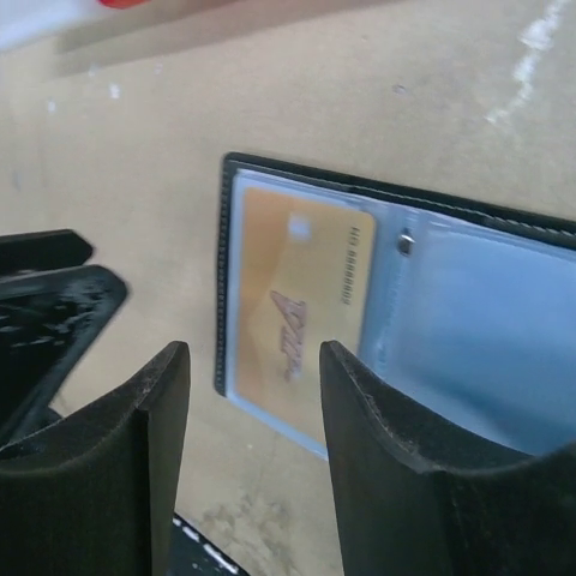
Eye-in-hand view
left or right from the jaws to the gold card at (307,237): Right.
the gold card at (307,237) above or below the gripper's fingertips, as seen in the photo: Above.
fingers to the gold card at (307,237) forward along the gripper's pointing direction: 4.0 centimetres.
